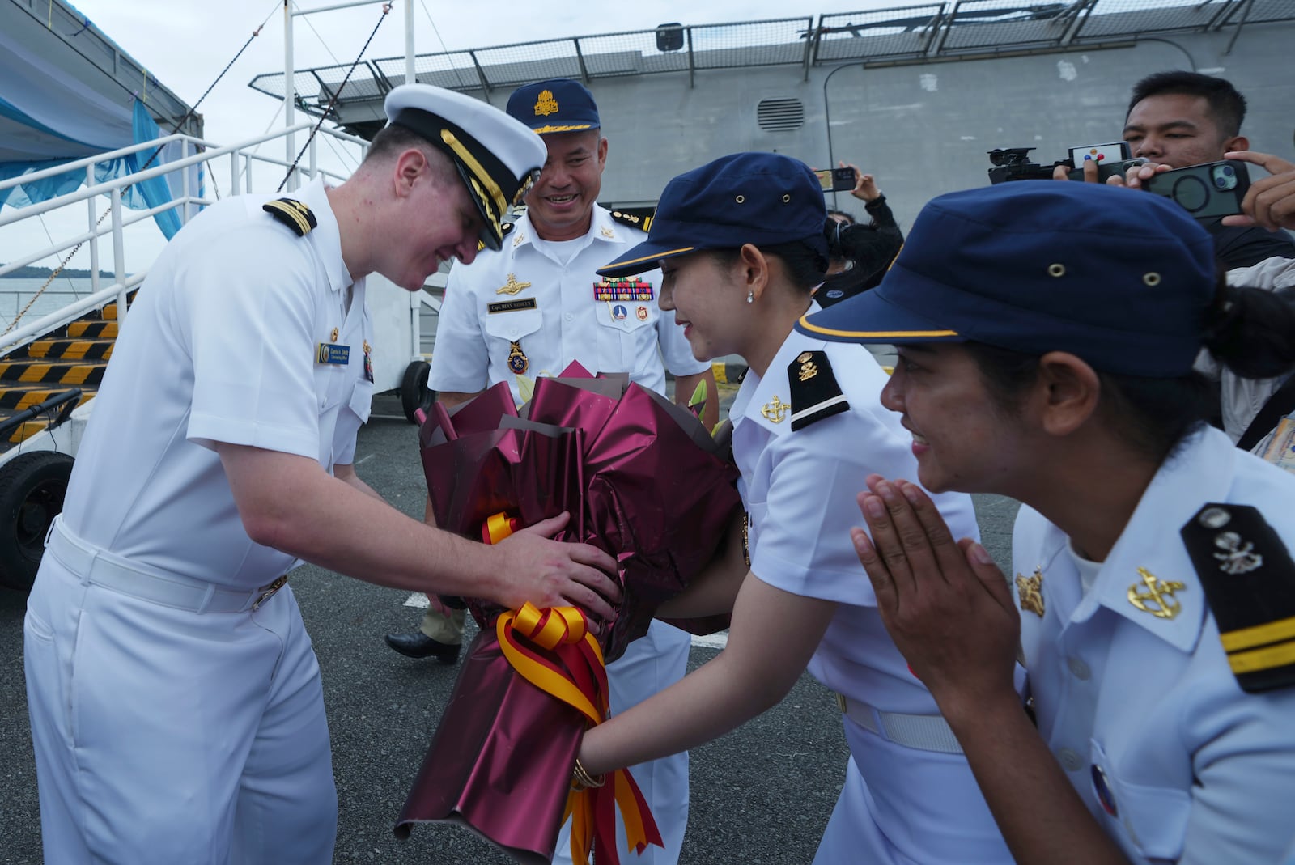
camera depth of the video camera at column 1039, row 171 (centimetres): 167.6
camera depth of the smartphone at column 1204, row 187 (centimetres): 137.1
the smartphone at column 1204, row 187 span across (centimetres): 8.2
